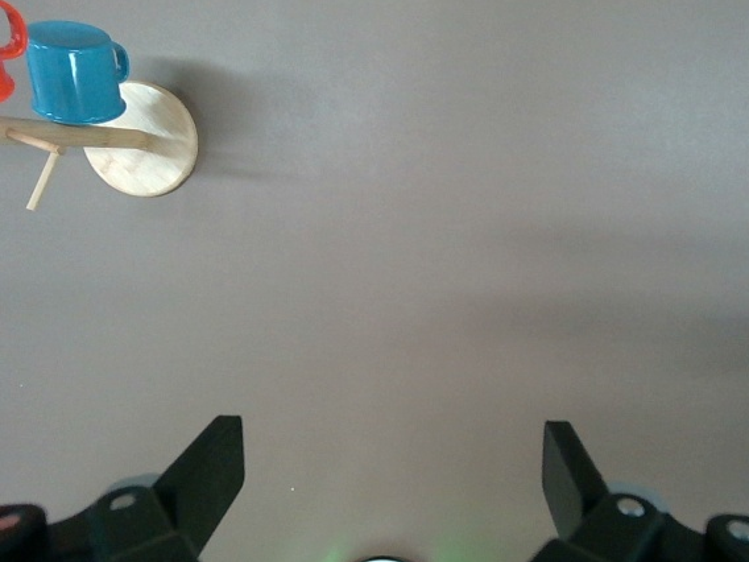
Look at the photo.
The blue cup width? 3.5 inches
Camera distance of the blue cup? 17.1 inches
